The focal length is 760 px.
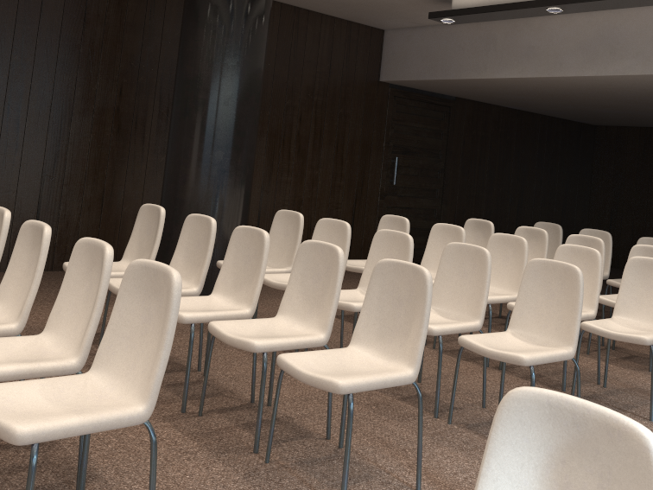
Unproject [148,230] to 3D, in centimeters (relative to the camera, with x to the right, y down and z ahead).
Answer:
(-124, -11, 534)

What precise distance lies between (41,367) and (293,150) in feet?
21.3

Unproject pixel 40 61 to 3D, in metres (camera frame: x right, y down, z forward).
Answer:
(-2.73, -1.73, 7.05)

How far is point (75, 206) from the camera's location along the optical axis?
24.7 ft

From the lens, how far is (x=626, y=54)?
725 centimetres

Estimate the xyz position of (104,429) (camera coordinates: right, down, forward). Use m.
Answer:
(-0.68, 0.55, 2.45)

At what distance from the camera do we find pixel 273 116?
29.1ft

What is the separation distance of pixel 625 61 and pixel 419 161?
150 inches

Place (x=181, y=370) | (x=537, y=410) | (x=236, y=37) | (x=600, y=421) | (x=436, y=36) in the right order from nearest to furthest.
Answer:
1. (x=600, y=421)
2. (x=537, y=410)
3. (x=181, y=370)
4. (x=236, y=37)
5. (x=436, y=36)

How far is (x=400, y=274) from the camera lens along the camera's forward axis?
352cm

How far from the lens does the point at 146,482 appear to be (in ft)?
10.4

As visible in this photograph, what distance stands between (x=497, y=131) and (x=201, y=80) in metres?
6.47

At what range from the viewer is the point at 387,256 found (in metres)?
5.21

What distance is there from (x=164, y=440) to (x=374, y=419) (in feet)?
3.71

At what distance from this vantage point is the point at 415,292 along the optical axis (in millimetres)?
3437

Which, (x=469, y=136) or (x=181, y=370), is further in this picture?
(x=469, y=136)

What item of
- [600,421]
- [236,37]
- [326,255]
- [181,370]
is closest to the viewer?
[600,421]

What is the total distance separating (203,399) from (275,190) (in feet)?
17.4

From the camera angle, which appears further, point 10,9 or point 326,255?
point 10,9

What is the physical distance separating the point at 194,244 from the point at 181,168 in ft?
5.81

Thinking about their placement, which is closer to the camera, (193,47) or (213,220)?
(213,220)

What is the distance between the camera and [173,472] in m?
3.29

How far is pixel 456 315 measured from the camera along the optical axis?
469 cm
